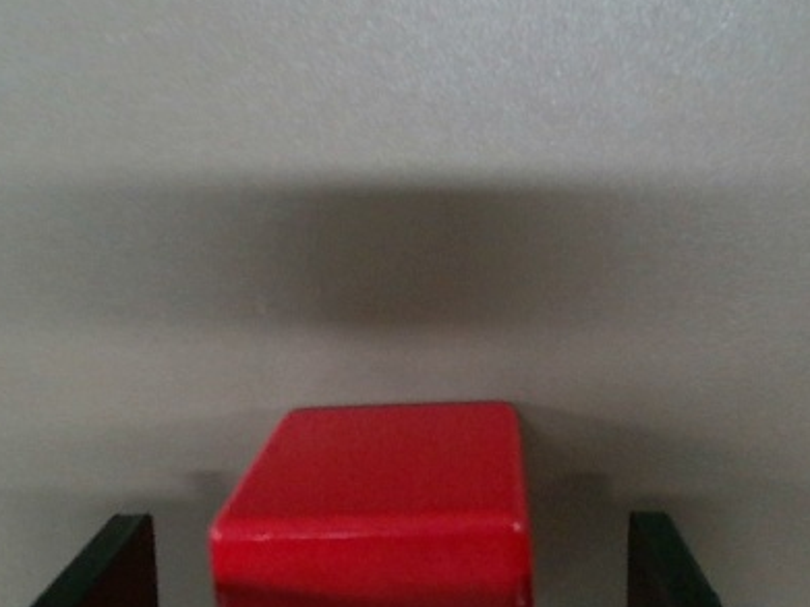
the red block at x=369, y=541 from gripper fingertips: 5 centimeters
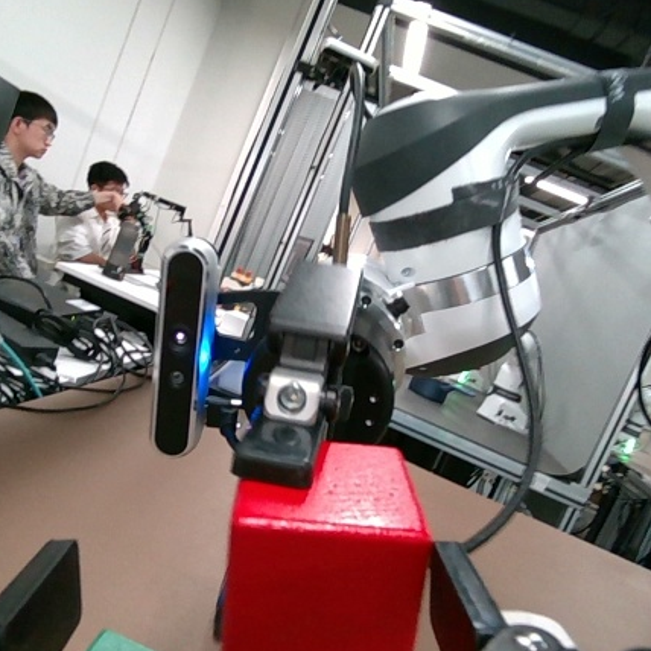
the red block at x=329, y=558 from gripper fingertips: 2 centimeters
